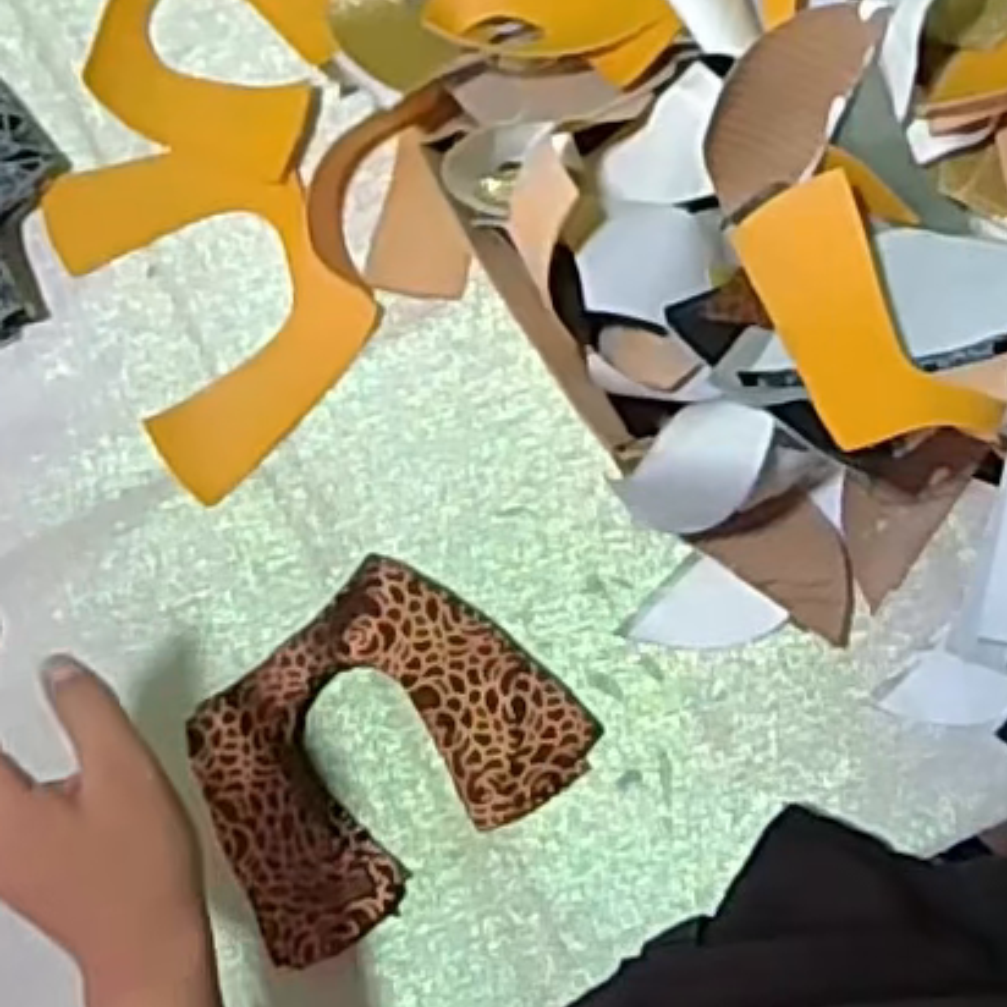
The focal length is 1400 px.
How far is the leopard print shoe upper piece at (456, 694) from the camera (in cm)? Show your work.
Endpoints: (268, 957), (572, 691)
Physical size: about 18.2 cm
Size in pixels = sqrt((572 - 268)^2 + (957 - 691)^2) = 404 px
Depth = focal length * physical size / size in pixels = 1400 * 18.2 / 404 = 63.1 cm
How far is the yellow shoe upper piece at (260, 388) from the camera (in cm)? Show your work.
Endpoints: (74, 173), (235, 489)
Physical size: about 16.9 cm
Size in pixels = sqrt((235 - 74)^2 + (489 - 173)^2) = 355 px
Depth = focal length * physical size / size in pixels = 1400 * 16.9 / 355 = 66.6 cm
